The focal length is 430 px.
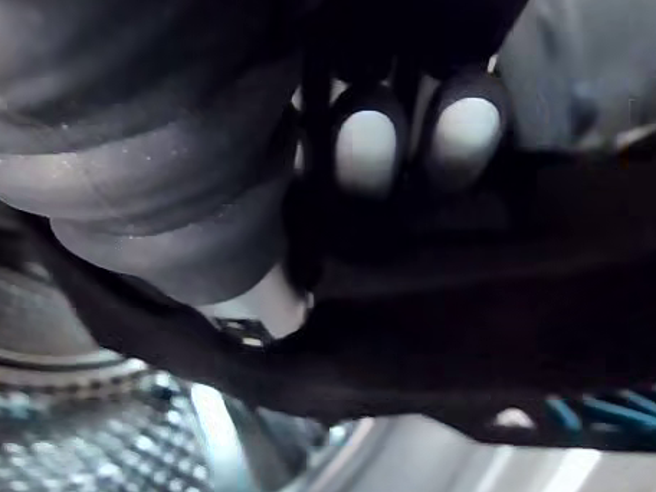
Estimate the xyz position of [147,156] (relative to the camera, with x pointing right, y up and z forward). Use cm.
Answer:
(-2.2, 1.1, 5.4)

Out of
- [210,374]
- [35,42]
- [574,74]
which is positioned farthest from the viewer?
[574,74]

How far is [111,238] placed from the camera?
64mm

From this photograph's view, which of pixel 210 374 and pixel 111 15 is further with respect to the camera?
pixel 210 374

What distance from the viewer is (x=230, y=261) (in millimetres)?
68

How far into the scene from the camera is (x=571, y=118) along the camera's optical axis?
0.156 meters

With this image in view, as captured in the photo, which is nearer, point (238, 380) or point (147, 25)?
point (147, 25)

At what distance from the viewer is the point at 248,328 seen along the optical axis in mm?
93

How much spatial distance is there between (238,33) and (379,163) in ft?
0.118

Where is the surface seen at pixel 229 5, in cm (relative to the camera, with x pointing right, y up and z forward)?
(-1.1, 2.7, 5.0)

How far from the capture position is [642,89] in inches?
5.75

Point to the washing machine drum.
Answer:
(52,484)

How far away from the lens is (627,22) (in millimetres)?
139

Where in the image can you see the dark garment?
[584, 310]

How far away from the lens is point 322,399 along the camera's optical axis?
0.382 feet

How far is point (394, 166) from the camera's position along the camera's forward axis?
8.3 centimetres

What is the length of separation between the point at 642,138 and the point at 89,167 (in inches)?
6.43

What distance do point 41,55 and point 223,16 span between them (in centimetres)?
1.9

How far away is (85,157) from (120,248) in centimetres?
1.6
